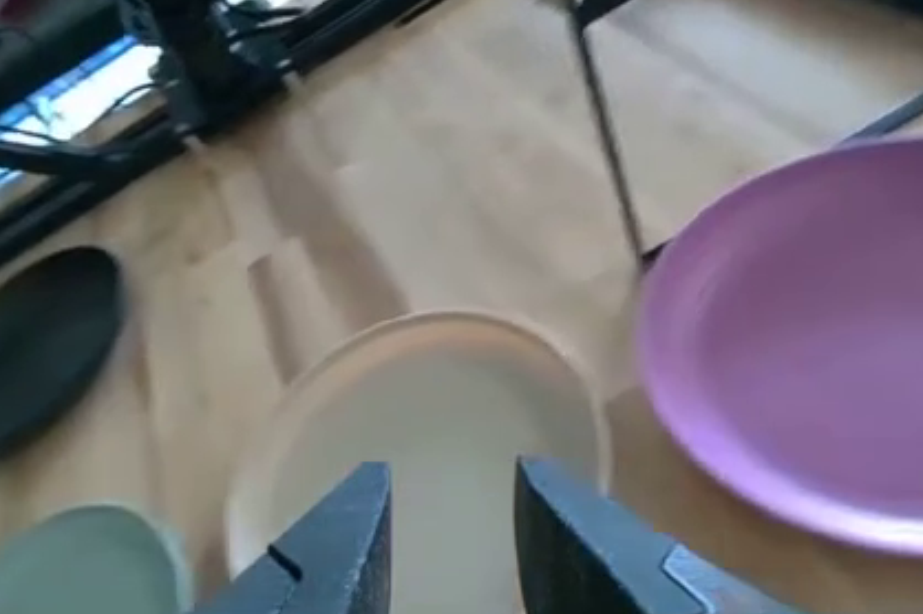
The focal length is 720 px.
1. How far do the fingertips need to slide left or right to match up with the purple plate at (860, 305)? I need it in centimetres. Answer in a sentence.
The side offset from the fingertips to the purple plate at (860, 305) works out to 19.0 centimetres to the right.
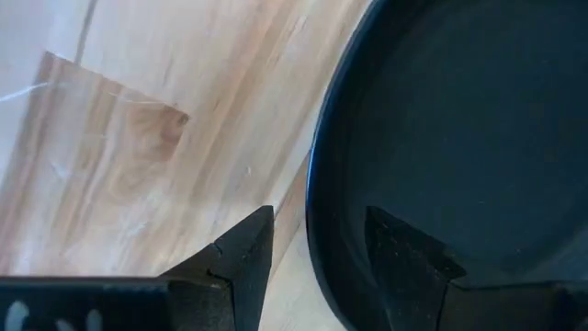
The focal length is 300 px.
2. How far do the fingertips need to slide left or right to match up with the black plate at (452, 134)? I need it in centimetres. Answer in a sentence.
The side offset from the fingertips to the black plate at (452, 134) works out to 5.4 centimetres to the right.
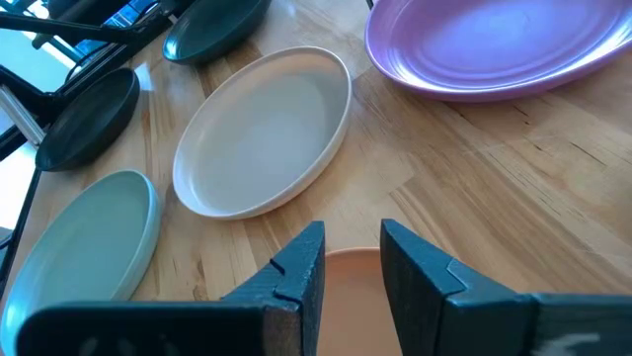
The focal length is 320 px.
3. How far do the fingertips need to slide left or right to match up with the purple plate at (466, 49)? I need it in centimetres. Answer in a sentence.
The side offset from the fingertips to the purple plate at (466, 49) works out to 9.7 centimetres to the right.
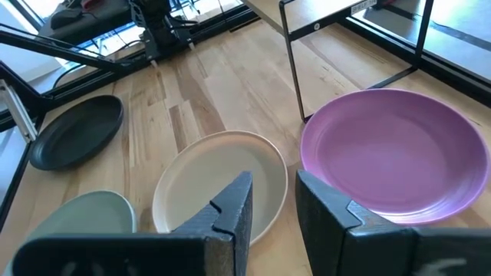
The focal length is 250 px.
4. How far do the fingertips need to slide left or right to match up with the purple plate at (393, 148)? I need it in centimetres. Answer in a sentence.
The side offset from the fingertips to the purple plate at (393, 148) works out to 16.9 centimetres to the right.
